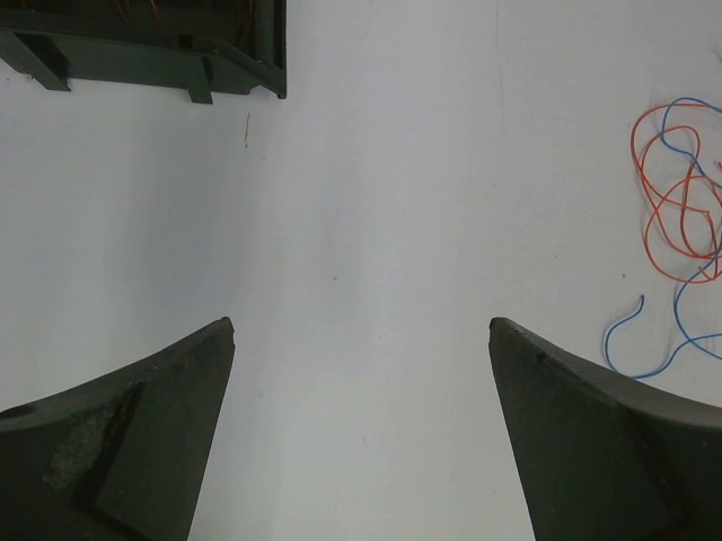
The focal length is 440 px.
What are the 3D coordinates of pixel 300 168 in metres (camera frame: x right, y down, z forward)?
(-0.048, -0.078, 0.326)

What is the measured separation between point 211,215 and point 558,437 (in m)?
0.274

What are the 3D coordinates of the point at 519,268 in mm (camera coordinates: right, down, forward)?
(128, -4, 365)

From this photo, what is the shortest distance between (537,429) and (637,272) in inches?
13.77

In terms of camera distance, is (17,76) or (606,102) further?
(606,102)

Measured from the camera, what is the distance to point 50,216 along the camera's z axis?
0.289 m

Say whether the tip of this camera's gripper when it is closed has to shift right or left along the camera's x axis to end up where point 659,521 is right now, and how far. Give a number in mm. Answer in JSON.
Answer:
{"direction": "right", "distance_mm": 48}

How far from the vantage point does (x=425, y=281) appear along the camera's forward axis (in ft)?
1.136

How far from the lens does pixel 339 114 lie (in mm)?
333

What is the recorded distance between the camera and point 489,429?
0.357 metres

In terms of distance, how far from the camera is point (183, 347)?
4.50 inches

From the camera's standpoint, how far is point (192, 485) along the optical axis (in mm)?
114

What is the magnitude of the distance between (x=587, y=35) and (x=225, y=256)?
0.361 meters

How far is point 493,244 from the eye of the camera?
0.360 metres

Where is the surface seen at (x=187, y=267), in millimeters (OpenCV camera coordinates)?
(-124, -4, 307)

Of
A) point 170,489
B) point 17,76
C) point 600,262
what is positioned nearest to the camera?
point 170,489

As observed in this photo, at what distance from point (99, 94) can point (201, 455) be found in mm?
282

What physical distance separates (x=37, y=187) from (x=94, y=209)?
3.6 cm

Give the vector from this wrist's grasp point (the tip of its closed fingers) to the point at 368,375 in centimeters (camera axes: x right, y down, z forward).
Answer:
(0.4, 6.0, 18.5)

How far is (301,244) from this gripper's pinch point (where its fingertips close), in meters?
0.186

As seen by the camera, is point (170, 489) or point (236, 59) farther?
point (236, 59)

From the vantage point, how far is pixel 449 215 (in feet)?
1.153

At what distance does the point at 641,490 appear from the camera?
6.9 cm

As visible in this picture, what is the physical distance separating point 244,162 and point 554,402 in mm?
276

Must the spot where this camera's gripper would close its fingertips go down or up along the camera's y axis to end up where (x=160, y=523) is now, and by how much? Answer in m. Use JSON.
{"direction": "down", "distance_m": 0.038}

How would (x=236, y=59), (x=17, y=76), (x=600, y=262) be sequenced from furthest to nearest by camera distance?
1. (x=600, y=262)
2. (x=17, y=76)
3. (x=236, y=59)
